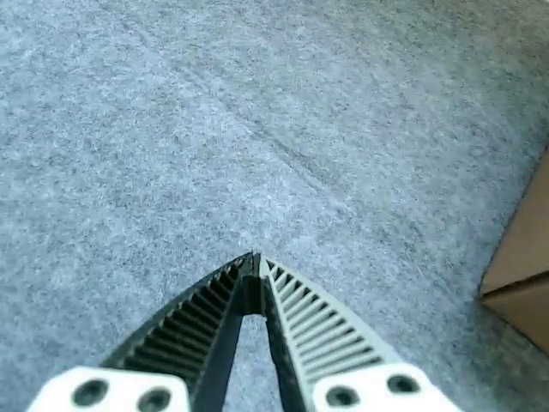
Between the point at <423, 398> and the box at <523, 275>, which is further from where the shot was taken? The box at <523, 275> is deeper.
